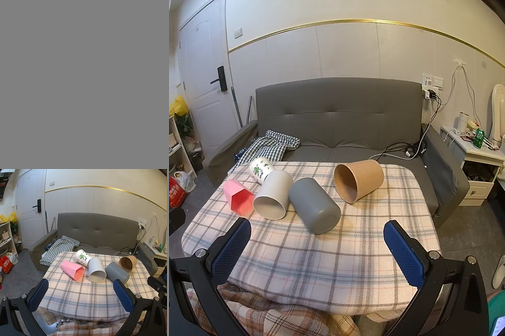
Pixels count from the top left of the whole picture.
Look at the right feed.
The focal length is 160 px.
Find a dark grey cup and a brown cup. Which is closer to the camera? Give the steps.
Dark grey cup: at (315, 205), depth ≈ 27.1 cm
Brown cup: at (358, 179), depth ≈ 30.3 cm
Comparison: 27.1 < 30.3
Answer: dark grey cup
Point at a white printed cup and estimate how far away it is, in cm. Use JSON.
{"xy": [261, 169], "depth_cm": 39.0}
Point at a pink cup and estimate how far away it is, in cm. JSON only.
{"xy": [238, 196], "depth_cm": 33.9}
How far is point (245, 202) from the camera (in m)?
0.367
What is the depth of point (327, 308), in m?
0.171
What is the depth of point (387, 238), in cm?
9.7
